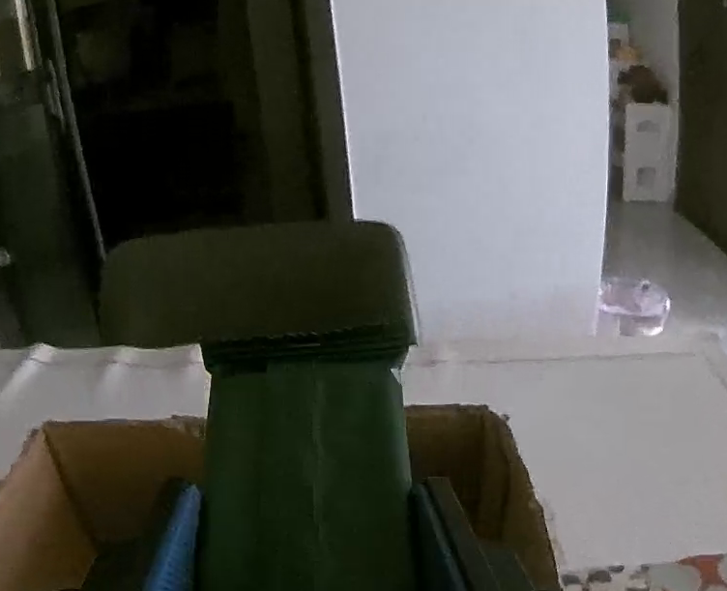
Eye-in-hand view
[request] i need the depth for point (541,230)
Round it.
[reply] It's roughly 136 cm from the lens.
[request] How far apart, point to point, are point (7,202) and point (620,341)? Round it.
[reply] About 167 cm, straight-line.
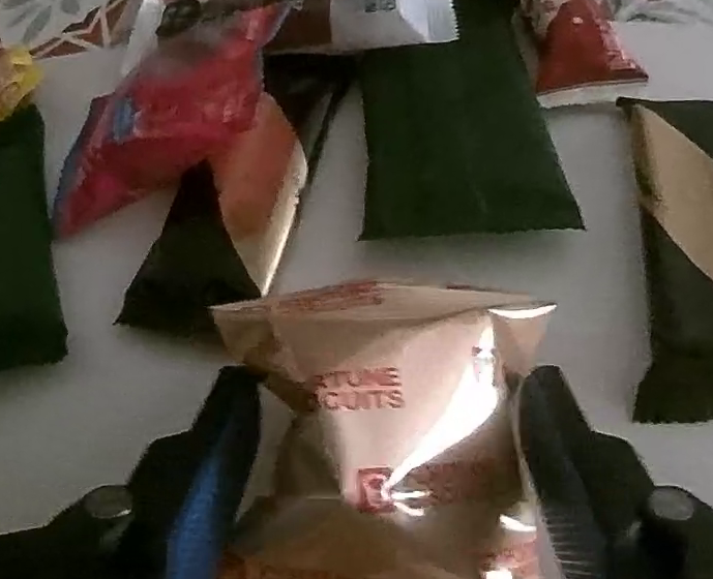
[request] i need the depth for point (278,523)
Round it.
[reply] It's roughly 10 cm from the lens.
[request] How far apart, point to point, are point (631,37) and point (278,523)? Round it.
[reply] About 18 cm, straight-line.
